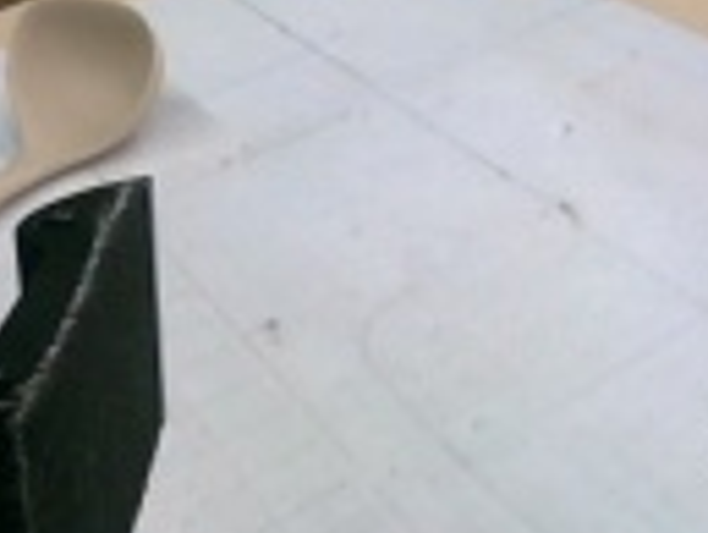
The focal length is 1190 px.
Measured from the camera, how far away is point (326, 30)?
59.3 centimetres

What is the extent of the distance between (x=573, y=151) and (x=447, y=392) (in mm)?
140

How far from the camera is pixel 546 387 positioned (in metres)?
0.370

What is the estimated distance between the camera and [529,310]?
399 millimetres

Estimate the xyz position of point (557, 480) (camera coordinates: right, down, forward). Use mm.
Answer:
(57, 60, 340)

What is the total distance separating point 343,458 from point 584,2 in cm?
30.5

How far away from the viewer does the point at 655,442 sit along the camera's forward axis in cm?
34.5

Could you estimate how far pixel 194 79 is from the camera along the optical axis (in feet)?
1.876

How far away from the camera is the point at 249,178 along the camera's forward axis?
1.623 feet

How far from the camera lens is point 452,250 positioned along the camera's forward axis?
43.4 centimetres

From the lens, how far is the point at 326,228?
1.501 feet

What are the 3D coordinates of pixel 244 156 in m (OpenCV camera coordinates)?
(-0.047, -0.047, 0.509)

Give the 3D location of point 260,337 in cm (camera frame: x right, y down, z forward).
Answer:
(-3.2, 2.4, 41.1)

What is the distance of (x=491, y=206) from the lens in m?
0.451
